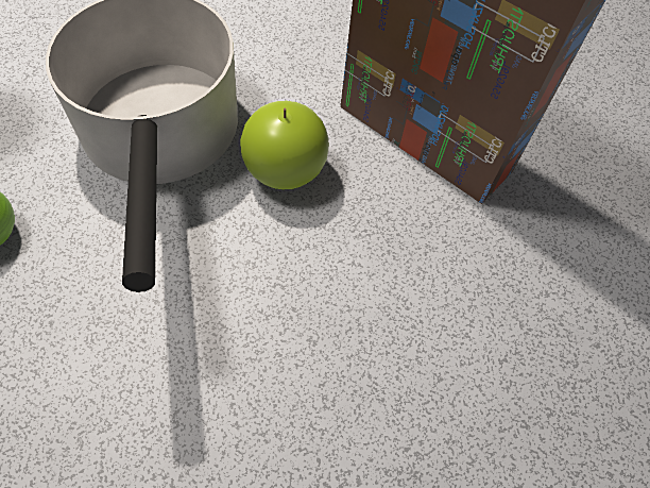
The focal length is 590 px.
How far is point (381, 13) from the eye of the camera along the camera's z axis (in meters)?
0.506

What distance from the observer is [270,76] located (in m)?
0.653

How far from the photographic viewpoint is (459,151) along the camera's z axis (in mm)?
552

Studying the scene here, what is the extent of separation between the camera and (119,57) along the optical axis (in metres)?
0.619

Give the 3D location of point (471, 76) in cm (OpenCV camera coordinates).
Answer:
(11.8, -13.6, 48.5)

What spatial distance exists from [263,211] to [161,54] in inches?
8.87

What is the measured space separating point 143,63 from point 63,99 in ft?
0.538

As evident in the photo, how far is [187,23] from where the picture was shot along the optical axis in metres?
0.596

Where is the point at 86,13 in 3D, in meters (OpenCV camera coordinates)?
(-0.231, -0.223, 0.557)

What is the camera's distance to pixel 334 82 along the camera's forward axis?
2.141 feet

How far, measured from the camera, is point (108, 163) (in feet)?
1.806

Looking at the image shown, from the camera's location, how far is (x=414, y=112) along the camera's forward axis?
55.8 centimetres

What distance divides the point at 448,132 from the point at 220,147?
0.720 ft
